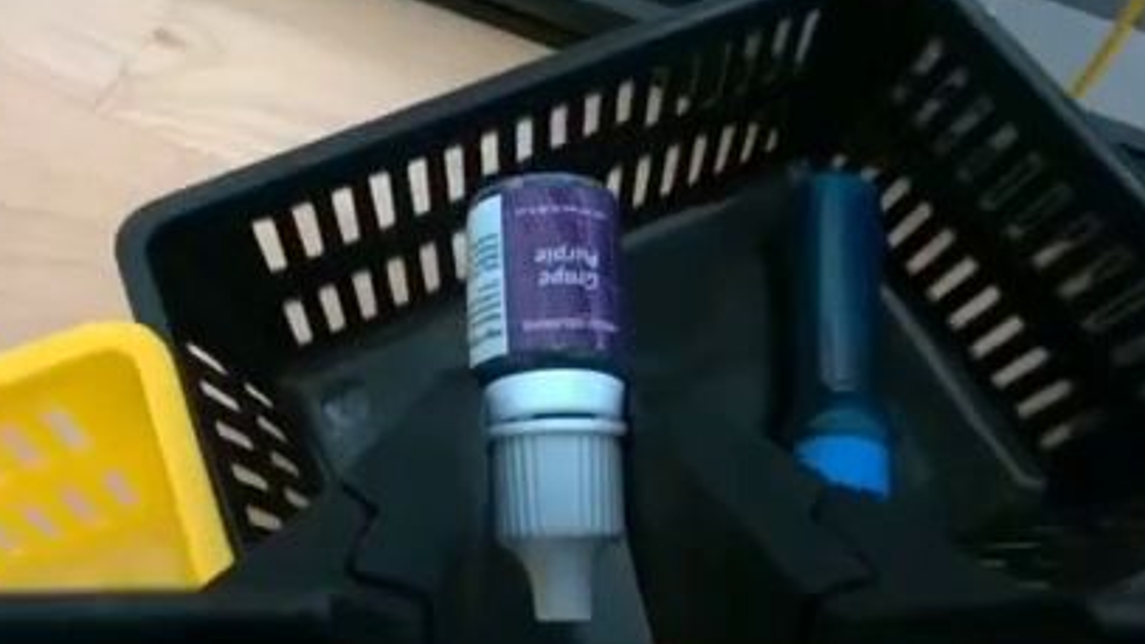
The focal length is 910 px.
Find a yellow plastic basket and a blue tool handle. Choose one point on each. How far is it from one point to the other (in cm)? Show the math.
Yellow plastic basket: pixel (9, 479), depth ≈ 14.1 cm
Blue tool handle: pixel (839, 254), depth ≈ 18.0 cm
Difference in the image plane ≈ 15.0 cm
Depth difference = 18.0 - 14.1 = 3.9 cm
Straight-line distance = sqrt(difference in the image plane^2 + depth difference^2) = sqrt(15.0^2 + 3.9^2) = 15.5 cm
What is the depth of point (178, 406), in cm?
12.2
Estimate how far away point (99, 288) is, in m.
0.192
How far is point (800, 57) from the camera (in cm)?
18.1
